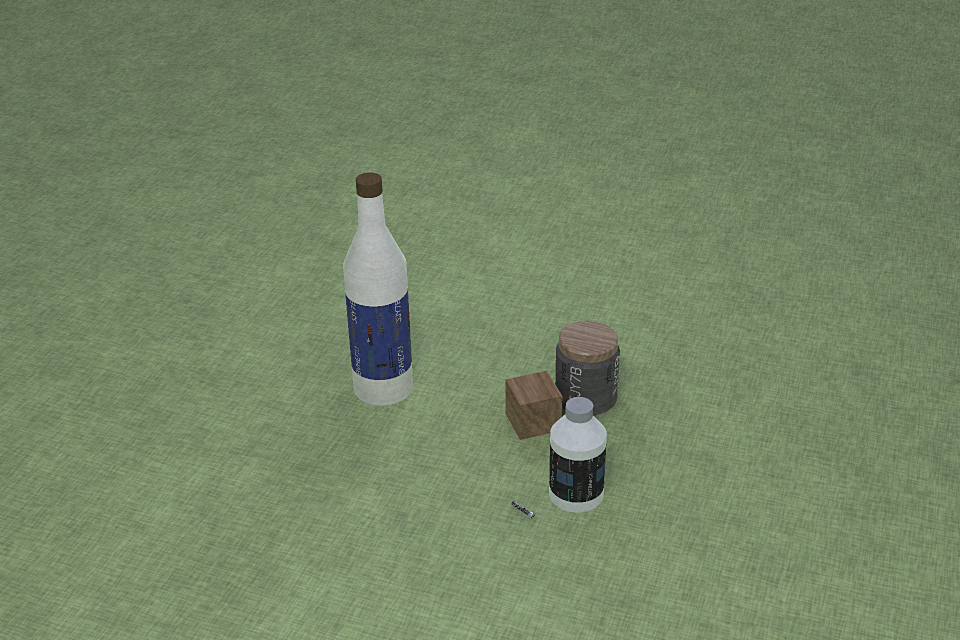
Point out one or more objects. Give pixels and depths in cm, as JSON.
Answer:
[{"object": "jar", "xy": [588, 364], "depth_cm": 157.7}]

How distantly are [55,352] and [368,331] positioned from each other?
0.463 meters

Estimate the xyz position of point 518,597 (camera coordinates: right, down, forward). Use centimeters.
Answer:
(4.0, 29.1, 137.8)

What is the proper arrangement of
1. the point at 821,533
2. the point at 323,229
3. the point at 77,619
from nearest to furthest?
the point at 77,619, the point at 821,533, the point at 323,229

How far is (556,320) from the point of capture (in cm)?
179.5

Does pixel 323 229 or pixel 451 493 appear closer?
pixel 451 493

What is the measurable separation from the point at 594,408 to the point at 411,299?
358mm

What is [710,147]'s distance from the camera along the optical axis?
2206 millimetres

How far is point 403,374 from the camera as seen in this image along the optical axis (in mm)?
1636

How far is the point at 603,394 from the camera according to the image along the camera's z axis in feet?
5.259

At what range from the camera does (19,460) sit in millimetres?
1571

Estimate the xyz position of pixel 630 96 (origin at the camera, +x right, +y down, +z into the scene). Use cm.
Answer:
(27.2, -40.3, 237.4)

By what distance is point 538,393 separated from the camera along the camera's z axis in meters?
1.576

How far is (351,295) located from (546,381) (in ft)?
0.844

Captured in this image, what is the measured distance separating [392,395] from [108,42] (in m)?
1.325

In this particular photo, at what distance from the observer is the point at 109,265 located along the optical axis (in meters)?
1.928

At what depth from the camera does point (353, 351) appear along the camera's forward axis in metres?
1.621

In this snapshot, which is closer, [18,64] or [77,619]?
[77,619]
